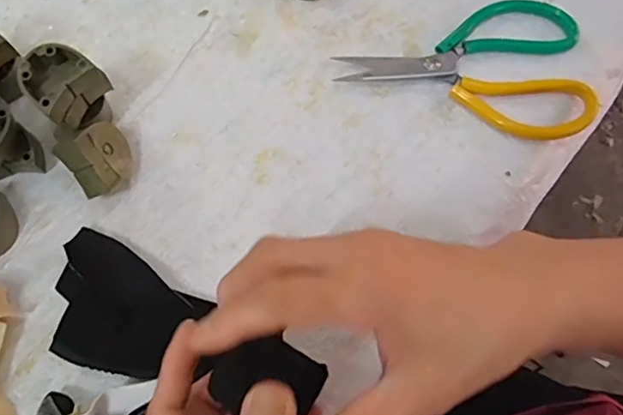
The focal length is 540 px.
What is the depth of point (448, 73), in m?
0.417
